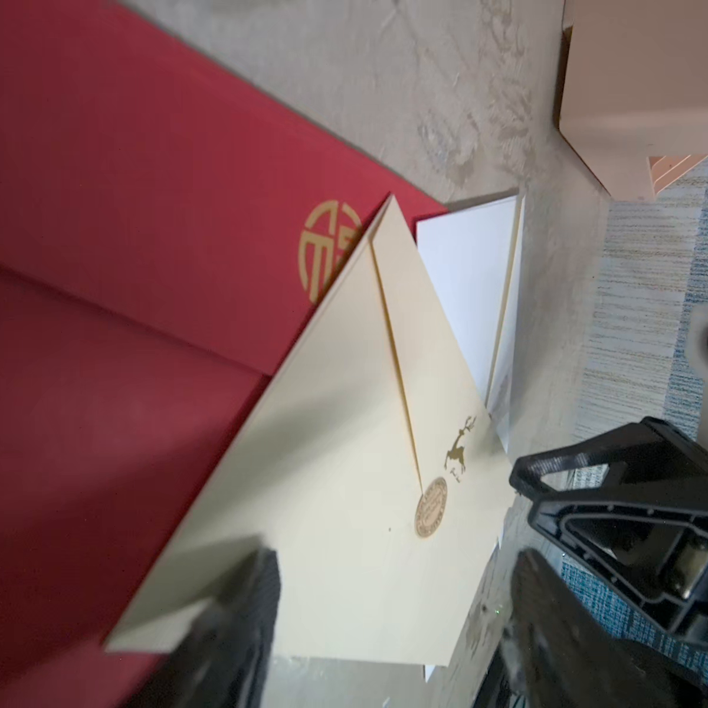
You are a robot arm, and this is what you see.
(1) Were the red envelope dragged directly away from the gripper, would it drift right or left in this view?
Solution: left
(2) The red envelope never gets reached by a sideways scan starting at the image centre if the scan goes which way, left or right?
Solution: right
